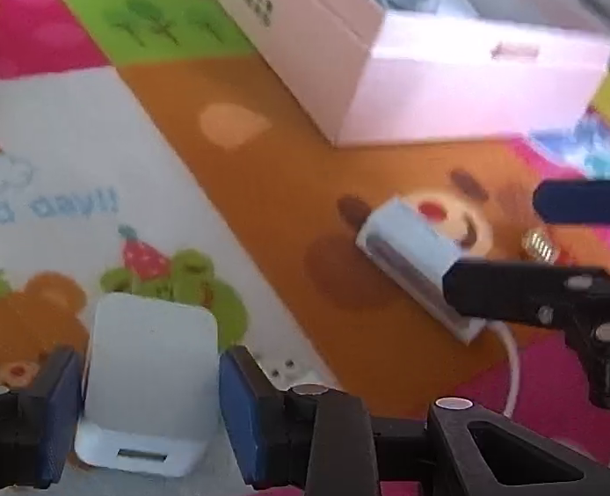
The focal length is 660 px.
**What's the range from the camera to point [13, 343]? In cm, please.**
17.5

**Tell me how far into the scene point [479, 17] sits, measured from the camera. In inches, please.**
17.8

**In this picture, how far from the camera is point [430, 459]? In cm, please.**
9.4

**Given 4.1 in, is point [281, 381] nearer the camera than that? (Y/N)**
N

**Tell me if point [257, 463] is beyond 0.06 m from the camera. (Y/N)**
Y

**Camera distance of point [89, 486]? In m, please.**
0.157

